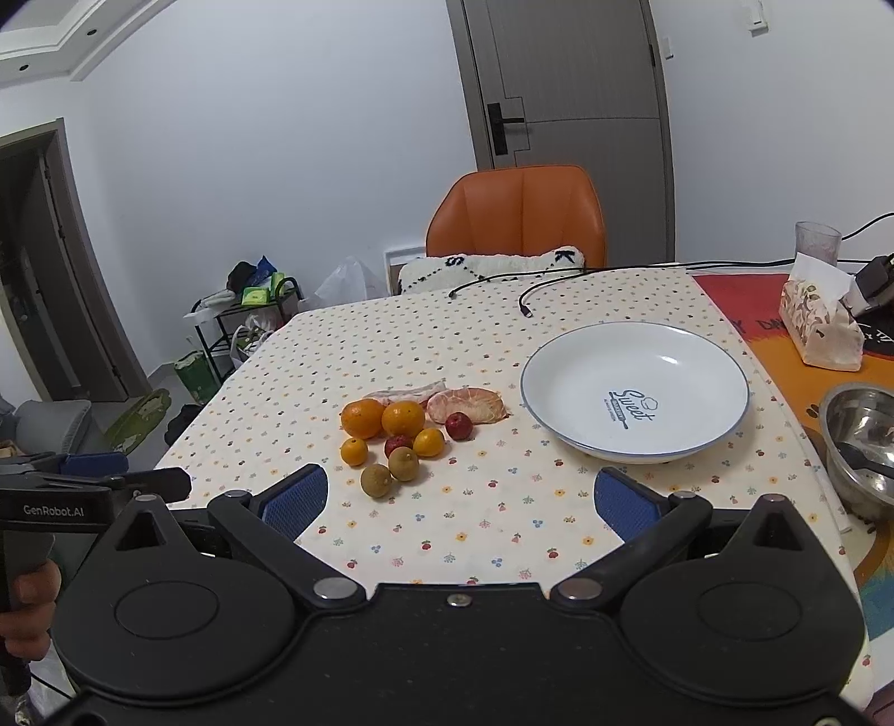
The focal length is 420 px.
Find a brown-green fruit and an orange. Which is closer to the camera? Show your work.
Brown-green fruit: pixel (402, 462), depth ≈ 32.8 cm
Orange: pixel (361, 417), depth ≈ 37.7 cm
Comparison: 32.8 < 37.7
Answer: brown-green fruit
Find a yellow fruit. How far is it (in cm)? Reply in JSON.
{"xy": [429, 442], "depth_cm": 35.2}
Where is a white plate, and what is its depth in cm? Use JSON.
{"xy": [625, 391], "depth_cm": 37.8}
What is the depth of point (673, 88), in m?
1.270
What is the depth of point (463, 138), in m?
1.611
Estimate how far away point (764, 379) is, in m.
0.345
